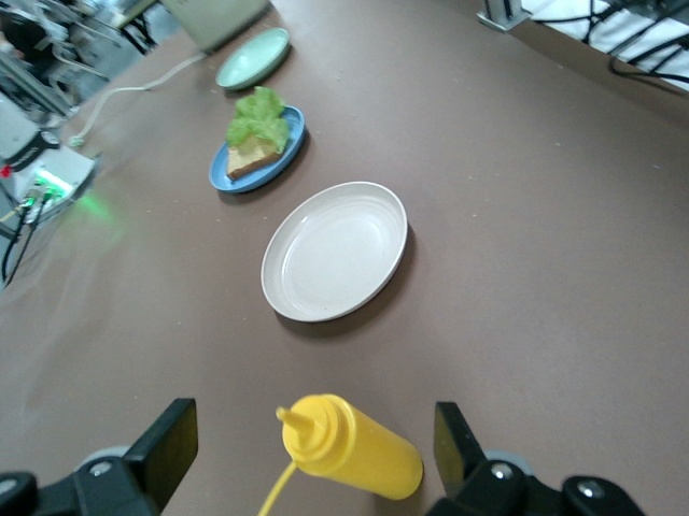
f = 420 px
- i need the depth for the yellow squeeze bottle at pixel (334, 441)
A rough figure will do.
- 0.23m
- Determine whether the gripper is lined up with the yellow squeeze bottle at pixel (334, 441) to a tolerance of 0.03m. Answer yes or no.
- No
